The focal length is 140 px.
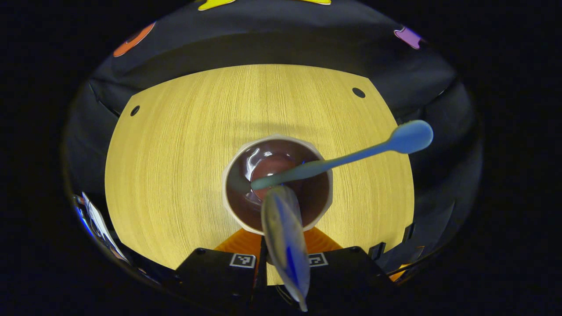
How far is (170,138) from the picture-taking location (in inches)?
10.15

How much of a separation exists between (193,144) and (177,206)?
15.2 cm

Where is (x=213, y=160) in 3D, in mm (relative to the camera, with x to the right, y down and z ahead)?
(-131, -2, 254)

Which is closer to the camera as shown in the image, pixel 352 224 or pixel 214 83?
pixel 352 224

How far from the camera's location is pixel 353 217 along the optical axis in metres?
0.242

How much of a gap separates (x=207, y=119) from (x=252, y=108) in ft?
0.360

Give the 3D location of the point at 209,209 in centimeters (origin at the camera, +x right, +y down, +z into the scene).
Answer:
(-13.2, 10.1, 22.4)

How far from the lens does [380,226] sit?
0.782ft

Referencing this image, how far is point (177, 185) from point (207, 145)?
11.6 centimetres

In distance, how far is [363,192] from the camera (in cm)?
26.0

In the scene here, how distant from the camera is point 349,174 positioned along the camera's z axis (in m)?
0.266

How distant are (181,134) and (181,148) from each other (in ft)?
0.134

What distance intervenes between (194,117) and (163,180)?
0.602 ft

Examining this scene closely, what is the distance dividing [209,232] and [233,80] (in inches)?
17.45

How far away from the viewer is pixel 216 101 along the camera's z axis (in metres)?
0.306

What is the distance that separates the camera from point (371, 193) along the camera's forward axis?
260 millimetres

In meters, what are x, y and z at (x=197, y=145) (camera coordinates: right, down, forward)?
(-0.175, -0.039, 0.260)

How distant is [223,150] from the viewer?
263mm

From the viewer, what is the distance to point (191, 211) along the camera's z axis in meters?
0.218
